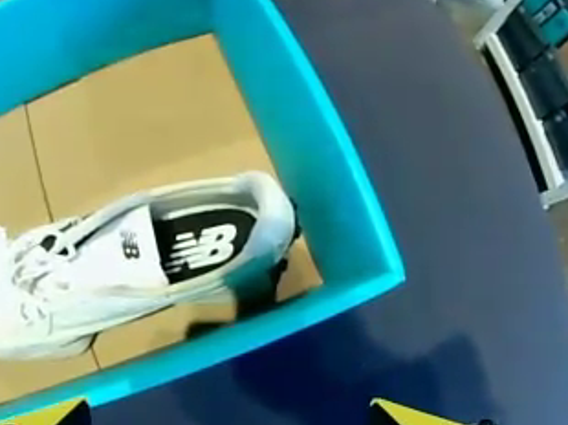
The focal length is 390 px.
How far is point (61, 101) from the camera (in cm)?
34.0
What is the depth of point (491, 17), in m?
1.091
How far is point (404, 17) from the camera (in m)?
0.381
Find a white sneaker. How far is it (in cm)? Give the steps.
Pixel: (61, 283)
Endpoints: (109, 206), (135, 318)
Size in pixels = √((135 - 109)² + (318 - 206)²) = 115 px
True size ≈ 7.3 cm
Depth = focal length × true size / size in pixels = 390 × 7.3 / 115 = 24.8 cm
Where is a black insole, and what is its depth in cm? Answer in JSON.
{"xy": [202, 240], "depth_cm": 28.5}
